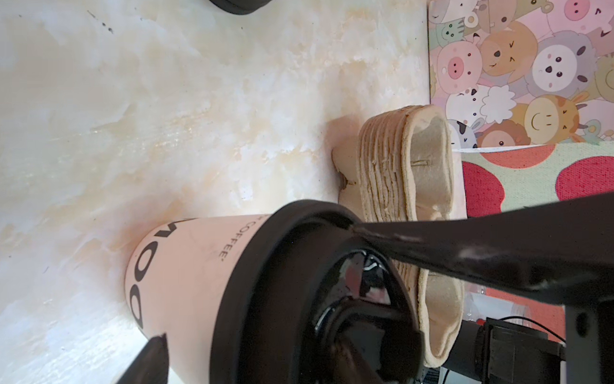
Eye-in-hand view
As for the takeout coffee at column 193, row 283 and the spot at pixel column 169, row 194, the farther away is the spot at pixel column 169, row 194.
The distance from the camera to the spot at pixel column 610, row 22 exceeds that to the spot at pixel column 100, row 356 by 24.9 cm.
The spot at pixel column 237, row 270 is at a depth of 9.8 cm.
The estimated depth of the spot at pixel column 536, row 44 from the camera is 44.2 cm.
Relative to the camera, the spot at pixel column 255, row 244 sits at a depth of 10.1 cm.
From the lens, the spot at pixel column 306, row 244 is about 10.5 cm away.
